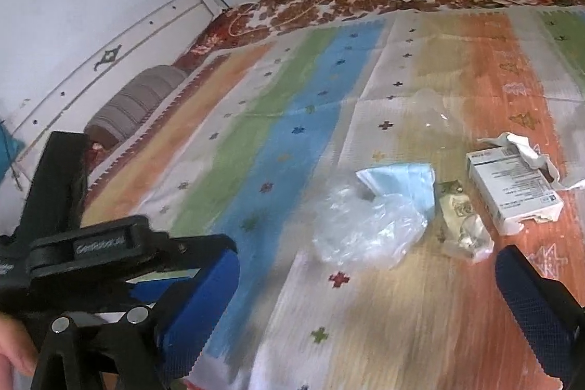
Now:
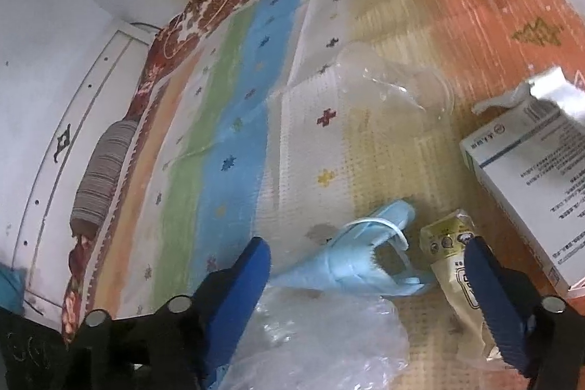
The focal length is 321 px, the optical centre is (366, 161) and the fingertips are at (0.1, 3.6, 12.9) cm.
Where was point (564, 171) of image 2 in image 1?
[513, 178]
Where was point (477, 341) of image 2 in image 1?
[453, 239]
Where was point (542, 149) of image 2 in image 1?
[506, 166]
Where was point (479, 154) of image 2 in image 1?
[474, 160]
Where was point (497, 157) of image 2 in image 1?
[483, 164]
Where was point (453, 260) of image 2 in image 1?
[452, 196]
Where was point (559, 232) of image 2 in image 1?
[504, 198]
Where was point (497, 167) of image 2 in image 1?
[482, 167]
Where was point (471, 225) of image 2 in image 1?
[463, 187]
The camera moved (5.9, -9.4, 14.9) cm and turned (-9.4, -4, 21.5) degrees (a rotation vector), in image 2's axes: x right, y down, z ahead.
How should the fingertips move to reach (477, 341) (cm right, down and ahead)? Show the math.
Same point in image 1: (453, 239)
Lens distortion: too large to triangulate
Estimated depth ≈ 12.6 cm
Right of the camera ≈ 5.2 cm
Down from the camera ≈ 8.4 cm
Offset = (right, down, depth) − fingertips = (5.2, 8.4, 12.6) − (0.1, 3.6, 12.9) = (5.1, 4.8, -0.3) cm
Would the fingertips close on that exact spot? no
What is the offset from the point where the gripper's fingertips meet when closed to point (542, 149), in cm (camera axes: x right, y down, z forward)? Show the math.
Same point in image 1: (506, 166)
Lens distortion: significant, but it mostly cancels in the depth
Without the rotation = (506, 166) rotated by (9.4, 4, -21.5) degrees = (518, 54)
Parallax in y = 54 − 149 = -95 px
Pixels from centre = 54 − 161 = -107 px
Depth = (focal length × move down − pixels from centre × move ahead) / parallax = (321 × (-9.4) − (-107) × 14.9) / (-95) = (-3017.4 − (-1594.3)) / (-95) = -1423.1 / (-95) = 15.0 cm
Right of the camera ≈ 9.2 cm
Down from the camera ≈ -0.6 cm
Offset = (right, down, depth) − fingertips = (9.2, -0.6, 15.0) − (0.1, 3.6, 12.9) = (9.1, -4.2, 2.1) cm
Would the fingertips close on that exact spot? no
